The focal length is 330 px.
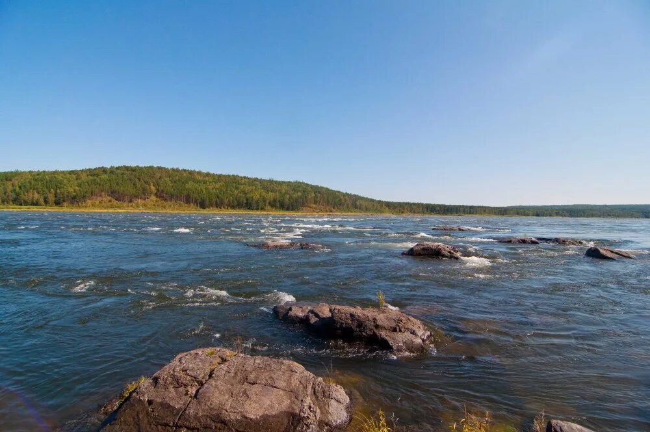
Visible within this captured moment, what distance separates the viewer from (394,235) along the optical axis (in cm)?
4603

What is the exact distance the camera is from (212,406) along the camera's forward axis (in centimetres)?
503

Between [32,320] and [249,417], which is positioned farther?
[32,320]

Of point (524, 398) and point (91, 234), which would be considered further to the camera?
point (91, 234)

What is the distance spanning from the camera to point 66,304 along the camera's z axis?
1160 cm

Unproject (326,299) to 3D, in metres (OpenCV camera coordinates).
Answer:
(0.07, 3.37, 13.43)

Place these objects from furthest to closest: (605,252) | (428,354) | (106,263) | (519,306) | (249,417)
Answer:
(605,252), (106,263), (519,306), (428,354), (249,417)

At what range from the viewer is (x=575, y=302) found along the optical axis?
43.0 feet

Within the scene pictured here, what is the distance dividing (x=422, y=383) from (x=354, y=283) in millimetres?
9546

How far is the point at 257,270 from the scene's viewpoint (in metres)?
18.7

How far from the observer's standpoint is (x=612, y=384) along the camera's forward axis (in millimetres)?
6809

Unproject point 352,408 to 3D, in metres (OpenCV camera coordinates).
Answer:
(0.49, 3.38, 5.85)

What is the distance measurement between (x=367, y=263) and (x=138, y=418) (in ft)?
60.9

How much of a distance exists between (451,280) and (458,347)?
9.22 metres

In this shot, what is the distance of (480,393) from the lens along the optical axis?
253 inches

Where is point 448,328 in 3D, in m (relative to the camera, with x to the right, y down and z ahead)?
(3.70, 3.37, 9.95)

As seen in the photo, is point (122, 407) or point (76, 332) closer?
point (122, 407)

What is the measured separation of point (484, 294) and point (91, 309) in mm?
15051

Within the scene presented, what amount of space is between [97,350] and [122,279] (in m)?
8.53

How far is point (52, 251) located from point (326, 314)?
23.9 m

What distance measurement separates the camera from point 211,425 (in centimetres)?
487

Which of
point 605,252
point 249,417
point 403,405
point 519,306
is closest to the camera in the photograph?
point 249,417

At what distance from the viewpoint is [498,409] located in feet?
19.4
